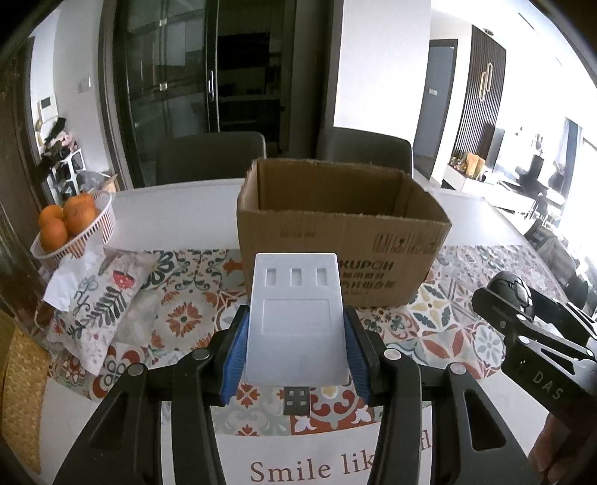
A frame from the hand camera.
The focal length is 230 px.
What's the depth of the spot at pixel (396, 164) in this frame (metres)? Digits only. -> 0.76
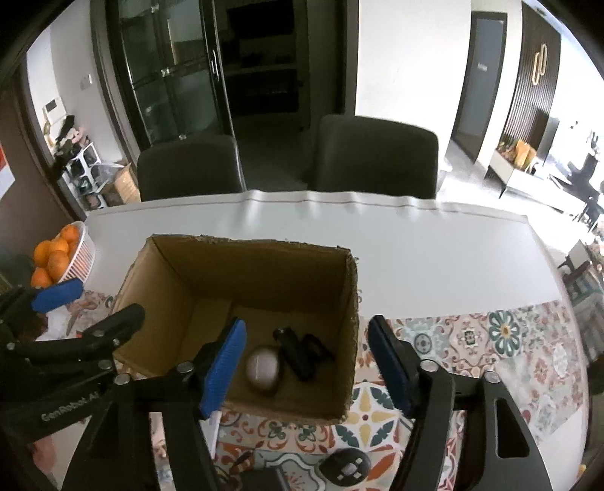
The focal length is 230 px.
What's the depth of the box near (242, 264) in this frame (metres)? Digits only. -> 0.25
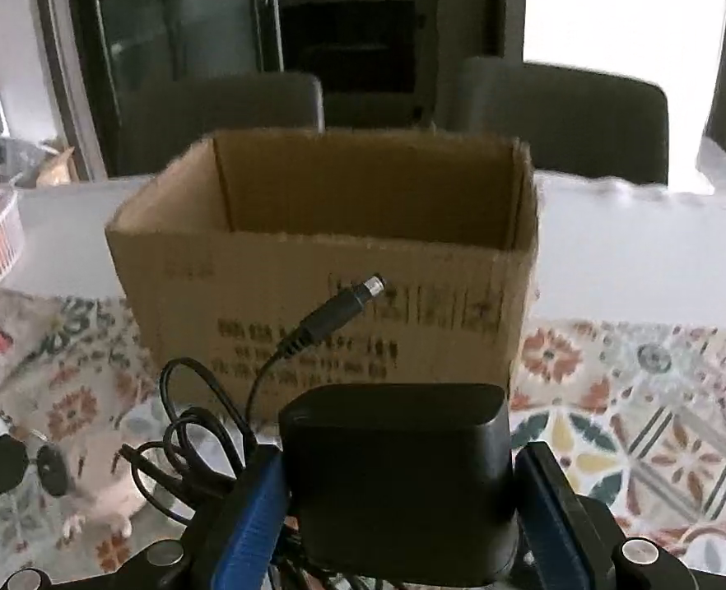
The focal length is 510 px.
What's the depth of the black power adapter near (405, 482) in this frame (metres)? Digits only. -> 0.10
